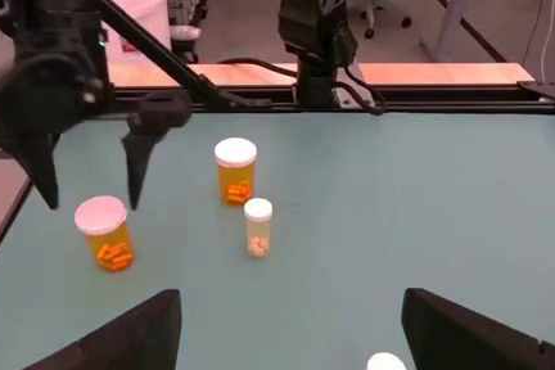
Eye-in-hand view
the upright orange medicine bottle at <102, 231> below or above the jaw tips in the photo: above
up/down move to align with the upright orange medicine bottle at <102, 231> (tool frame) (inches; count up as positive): -2.9
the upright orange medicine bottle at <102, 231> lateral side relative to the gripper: left
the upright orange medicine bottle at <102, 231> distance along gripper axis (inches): 9.9
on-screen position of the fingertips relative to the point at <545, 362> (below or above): above
